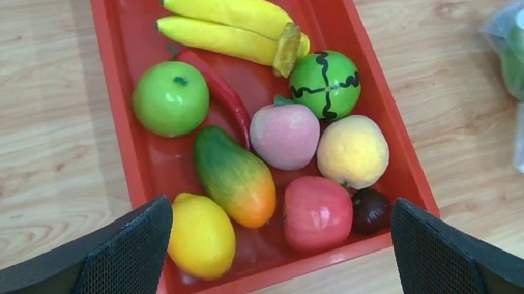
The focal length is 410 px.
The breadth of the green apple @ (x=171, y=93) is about 7.8 cm.
